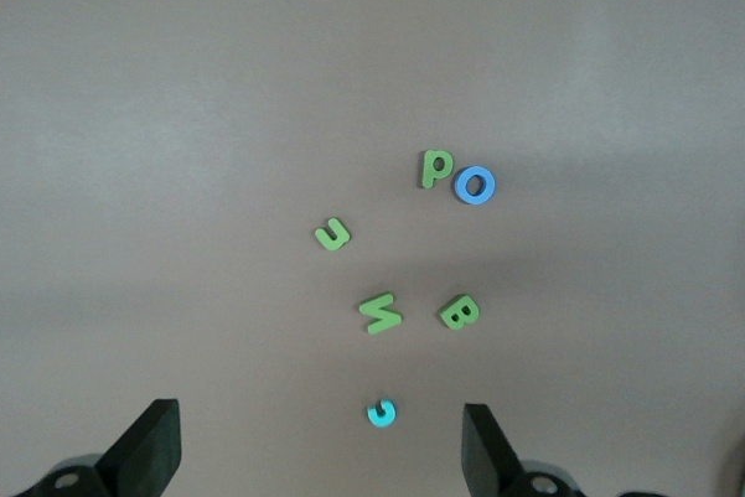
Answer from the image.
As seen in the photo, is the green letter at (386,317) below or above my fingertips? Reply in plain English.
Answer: In the photo, the green letter at (386,317) is above the fingertips.
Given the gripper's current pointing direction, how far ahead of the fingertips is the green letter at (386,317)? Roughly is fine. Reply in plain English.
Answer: Approx. 28 centimetres.
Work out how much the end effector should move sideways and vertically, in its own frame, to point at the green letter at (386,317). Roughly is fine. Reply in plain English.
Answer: It's 4 centimetres to the right and 3 centimetres down.
